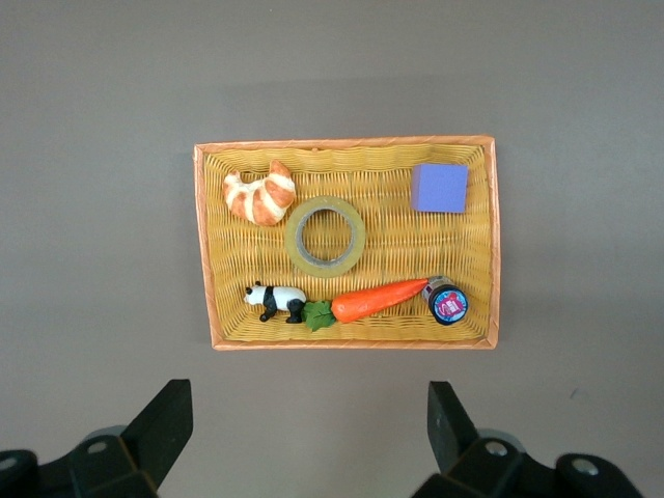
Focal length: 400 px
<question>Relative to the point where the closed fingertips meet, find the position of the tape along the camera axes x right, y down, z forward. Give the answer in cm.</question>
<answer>[-0.8, -4.0, 39.3]</answer>
